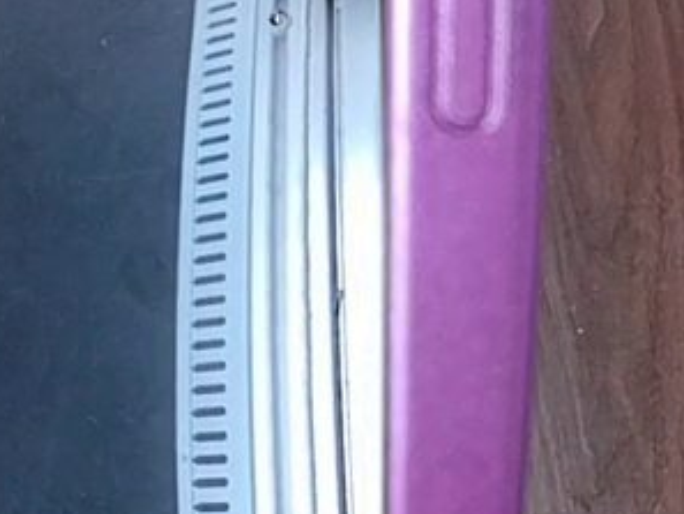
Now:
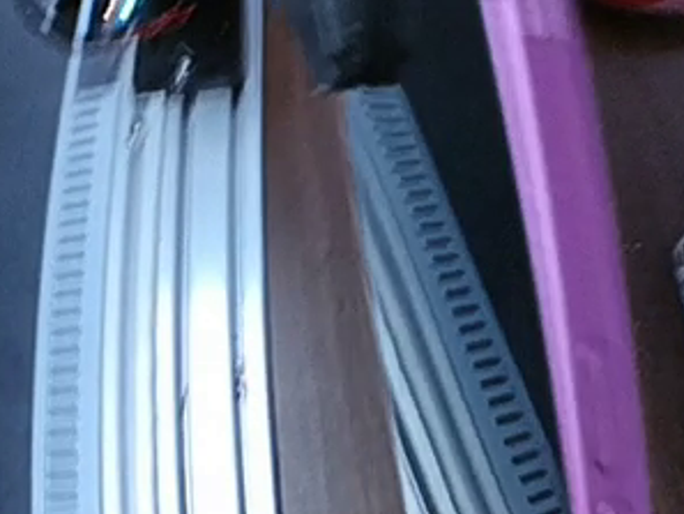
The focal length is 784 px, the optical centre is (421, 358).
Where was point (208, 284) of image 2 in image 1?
[361, 170]
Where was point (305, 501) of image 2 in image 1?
hidden
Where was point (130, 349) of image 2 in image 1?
[280, 249]
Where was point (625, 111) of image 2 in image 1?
out of view
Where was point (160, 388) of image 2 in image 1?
[313, 290]
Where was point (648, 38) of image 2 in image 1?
out of view
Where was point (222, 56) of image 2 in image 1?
out of view
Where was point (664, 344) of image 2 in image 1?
out of view
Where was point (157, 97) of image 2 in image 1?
out of view
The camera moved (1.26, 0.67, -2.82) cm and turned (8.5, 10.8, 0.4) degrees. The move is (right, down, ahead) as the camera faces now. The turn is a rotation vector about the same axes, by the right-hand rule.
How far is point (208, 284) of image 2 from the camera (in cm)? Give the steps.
Same point in image 1: (361, 170)
Lens distortion: small
Without the rotation = (361, 170) rotated by (-8.5, -10.8, -0.4) degrees = (211, 287)
Shift in x = 211 - 208 = 3 px, too small to triangulate
Depth by eye ≈ 39.7 cm
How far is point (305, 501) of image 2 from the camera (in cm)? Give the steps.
Same point in image 1: hidden, so can't triangulate
Depth by eye ≈ 36.2 cm
